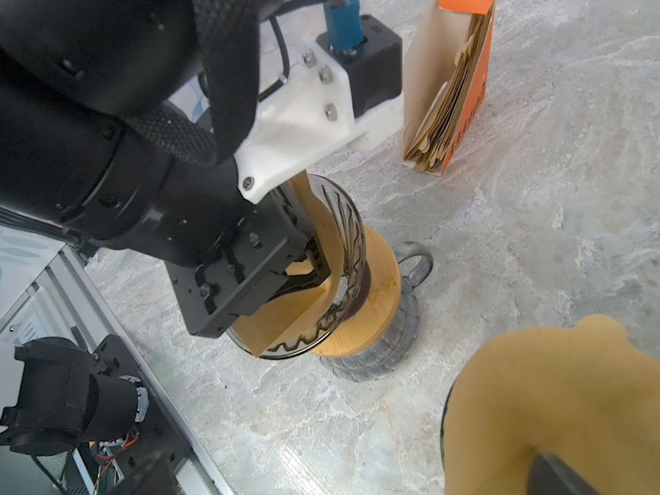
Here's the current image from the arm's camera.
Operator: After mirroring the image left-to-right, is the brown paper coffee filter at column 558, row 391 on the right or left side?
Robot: left
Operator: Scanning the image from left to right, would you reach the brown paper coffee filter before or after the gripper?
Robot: after
